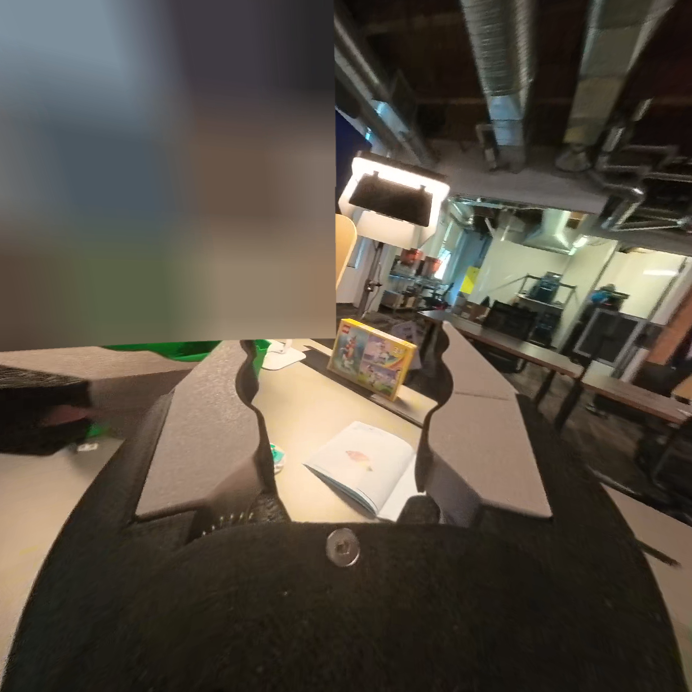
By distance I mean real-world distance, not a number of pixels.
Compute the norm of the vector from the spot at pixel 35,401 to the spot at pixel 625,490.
about 2.95 m
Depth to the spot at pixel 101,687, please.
about 0.04 m
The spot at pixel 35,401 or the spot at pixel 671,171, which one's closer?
the spot at pixel 35,401
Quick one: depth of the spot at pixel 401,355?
about 0.67 m
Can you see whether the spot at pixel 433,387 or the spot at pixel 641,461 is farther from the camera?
the spot at pixel 433,387
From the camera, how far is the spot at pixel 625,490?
about 2.00 m
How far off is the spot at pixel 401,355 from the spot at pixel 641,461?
about 1.95 m
